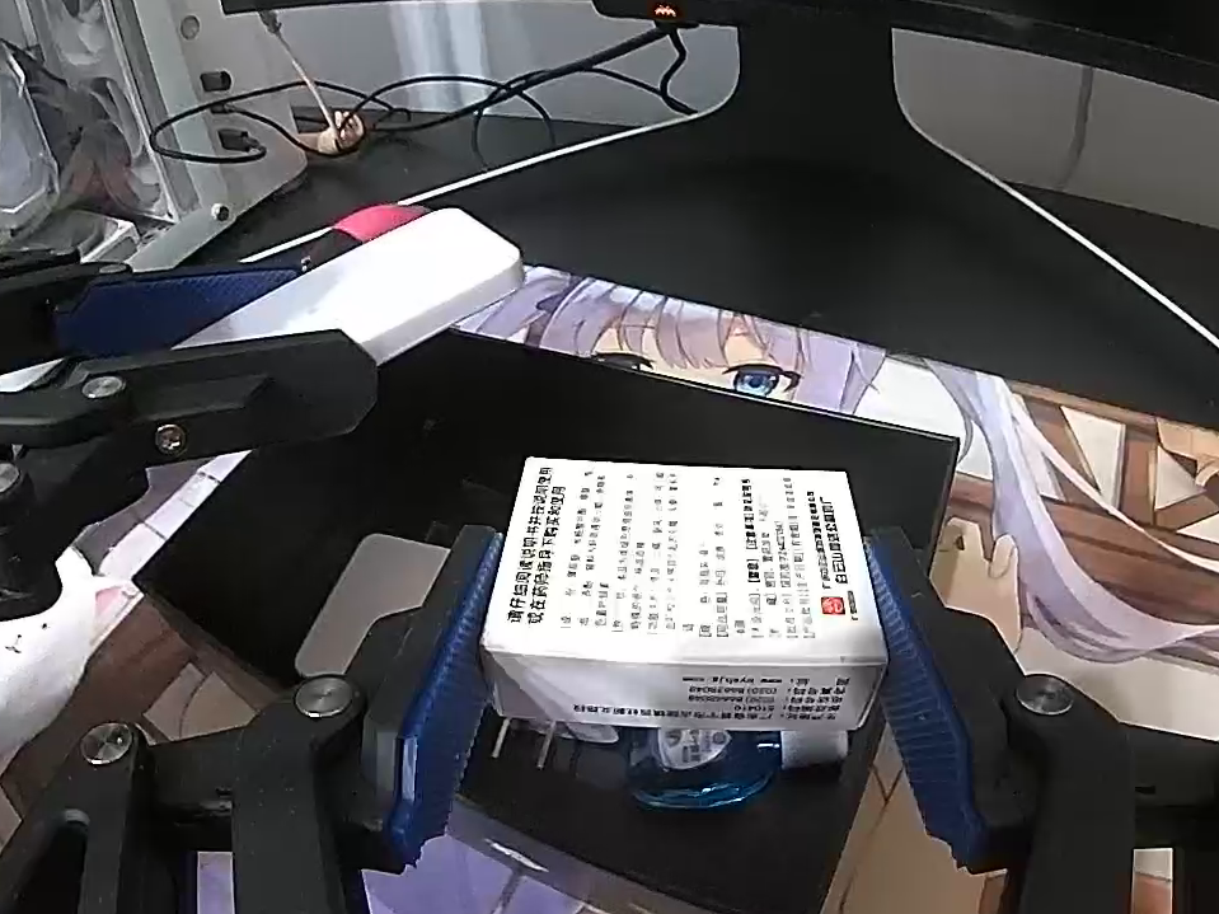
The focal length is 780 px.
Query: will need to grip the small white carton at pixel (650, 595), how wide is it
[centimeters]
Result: 5.3 centimeters.
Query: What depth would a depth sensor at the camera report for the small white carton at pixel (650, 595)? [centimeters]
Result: 10.3 centimeters.
